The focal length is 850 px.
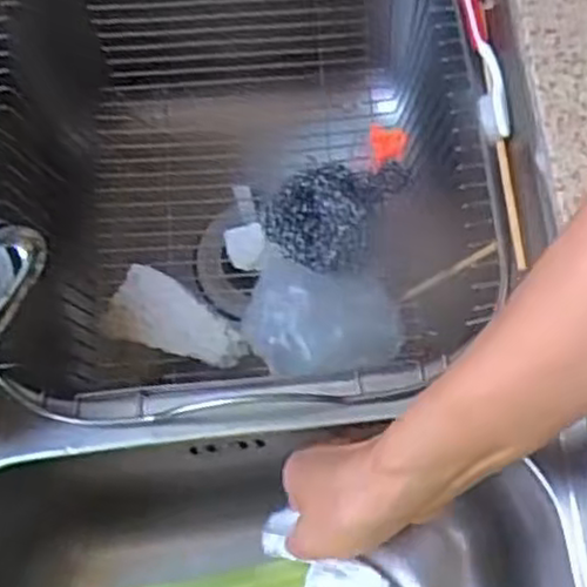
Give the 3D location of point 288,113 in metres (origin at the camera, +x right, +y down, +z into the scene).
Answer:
(-0.003, -0.145, 0.699)

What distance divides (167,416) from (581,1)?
1.181ft

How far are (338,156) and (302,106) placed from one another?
5.3 cm

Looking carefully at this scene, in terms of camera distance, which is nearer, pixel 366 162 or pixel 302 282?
pixel 302 282

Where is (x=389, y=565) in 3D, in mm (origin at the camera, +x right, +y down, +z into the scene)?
(52, 150, 453)

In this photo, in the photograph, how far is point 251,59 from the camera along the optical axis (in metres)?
0.681

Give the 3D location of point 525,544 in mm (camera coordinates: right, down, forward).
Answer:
(166, 179, 582)

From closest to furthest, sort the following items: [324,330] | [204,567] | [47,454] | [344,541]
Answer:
[344,541]
[47,454]
[324,330]
[204,567]

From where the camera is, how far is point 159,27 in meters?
0.652

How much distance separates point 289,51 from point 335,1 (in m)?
0.055

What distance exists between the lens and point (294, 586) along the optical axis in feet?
1.619

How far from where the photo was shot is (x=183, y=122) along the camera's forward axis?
0.693 metres

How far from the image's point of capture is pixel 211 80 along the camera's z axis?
691 millimetres

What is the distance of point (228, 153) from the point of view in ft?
2.256

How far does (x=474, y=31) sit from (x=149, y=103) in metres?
0.269

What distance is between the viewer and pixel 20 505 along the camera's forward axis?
0.597 meters

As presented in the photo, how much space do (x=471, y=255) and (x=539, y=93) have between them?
10.5cm

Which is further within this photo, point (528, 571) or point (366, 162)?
point (366, 162)

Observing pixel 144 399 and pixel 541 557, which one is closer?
pixel 144 399

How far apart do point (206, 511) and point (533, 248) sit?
1.005ft

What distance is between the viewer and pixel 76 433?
484 mm

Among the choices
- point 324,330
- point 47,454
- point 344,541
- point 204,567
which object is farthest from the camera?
point 204,567

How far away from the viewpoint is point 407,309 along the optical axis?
0.614 m
